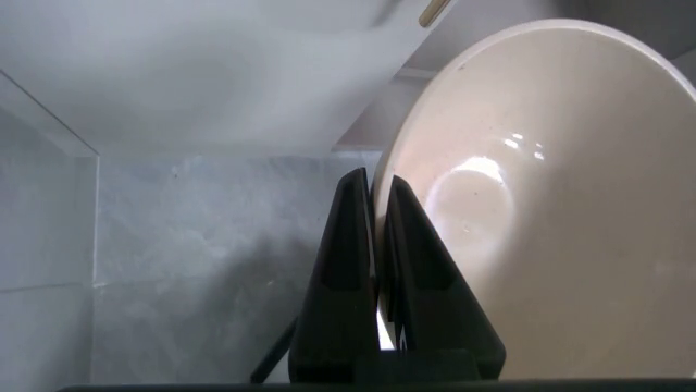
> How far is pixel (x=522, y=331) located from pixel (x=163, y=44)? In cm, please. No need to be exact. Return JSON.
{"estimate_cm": 34}
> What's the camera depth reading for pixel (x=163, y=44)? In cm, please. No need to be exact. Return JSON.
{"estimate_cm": 30}
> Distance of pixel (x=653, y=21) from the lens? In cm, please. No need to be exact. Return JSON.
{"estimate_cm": 49}
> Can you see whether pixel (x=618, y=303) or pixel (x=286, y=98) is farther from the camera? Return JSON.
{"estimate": "pixel (x=286, y=98)"}
